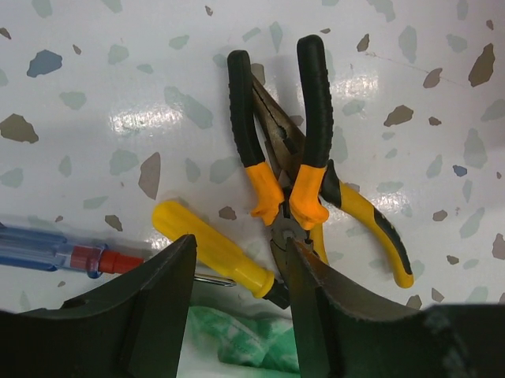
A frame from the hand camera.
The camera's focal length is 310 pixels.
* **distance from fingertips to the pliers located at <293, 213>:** 1.4 inches
